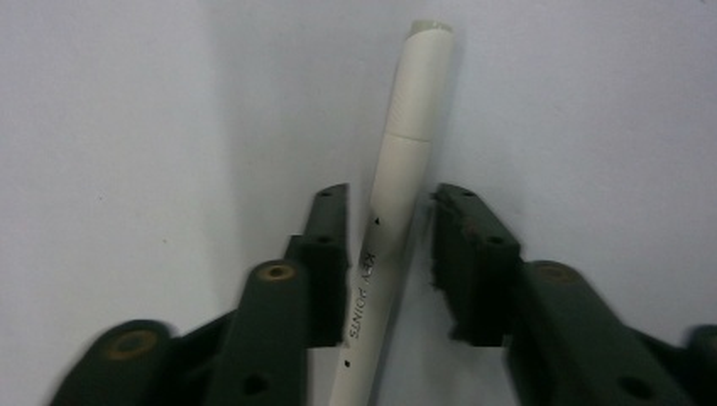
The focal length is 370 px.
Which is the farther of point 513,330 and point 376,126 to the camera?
point 376,126

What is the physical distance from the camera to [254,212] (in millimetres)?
128

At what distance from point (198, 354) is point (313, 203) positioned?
41 mm

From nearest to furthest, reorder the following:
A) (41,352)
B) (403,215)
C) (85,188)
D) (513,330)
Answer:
(513,330) < (403,215) < (85,188) < (41,352)

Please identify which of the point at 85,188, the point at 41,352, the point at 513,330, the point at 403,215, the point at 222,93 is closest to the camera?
the point at 513,330

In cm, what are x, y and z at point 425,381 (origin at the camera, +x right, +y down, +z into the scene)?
(2.3, 6.2, 12.7)

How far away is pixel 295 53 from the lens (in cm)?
11.1

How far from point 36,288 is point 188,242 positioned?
0.093 metres

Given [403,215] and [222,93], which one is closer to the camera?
[403,215]

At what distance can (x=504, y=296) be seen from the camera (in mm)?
72

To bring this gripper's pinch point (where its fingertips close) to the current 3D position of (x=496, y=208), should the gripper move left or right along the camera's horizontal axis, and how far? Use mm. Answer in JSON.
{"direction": "right", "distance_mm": 30}

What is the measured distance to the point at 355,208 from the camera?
4.64 inches

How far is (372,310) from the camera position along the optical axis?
4.31 inches

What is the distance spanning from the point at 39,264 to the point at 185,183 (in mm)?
94

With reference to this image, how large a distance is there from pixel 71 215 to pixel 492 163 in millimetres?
166

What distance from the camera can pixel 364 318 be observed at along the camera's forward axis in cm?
11.2

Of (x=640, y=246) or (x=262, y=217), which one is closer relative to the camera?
(x=640, y=246)

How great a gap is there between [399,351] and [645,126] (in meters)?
0.098

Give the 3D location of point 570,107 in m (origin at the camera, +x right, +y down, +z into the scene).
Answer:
(0.056, -0.025, 0.096)

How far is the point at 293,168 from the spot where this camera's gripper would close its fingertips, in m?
0.037

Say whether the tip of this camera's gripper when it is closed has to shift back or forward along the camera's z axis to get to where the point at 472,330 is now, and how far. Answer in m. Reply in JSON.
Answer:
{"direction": "back", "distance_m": 0.039}

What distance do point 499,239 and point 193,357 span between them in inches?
2.37

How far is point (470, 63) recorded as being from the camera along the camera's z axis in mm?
99

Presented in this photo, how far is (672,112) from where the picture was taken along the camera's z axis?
0.296 ft

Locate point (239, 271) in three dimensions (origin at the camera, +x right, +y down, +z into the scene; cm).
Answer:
(-4.4, 2.5, 13.6)

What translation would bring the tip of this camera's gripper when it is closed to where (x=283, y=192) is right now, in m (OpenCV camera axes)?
(-0.035, -0.011, 0.010)

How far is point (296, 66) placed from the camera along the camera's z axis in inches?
4.41
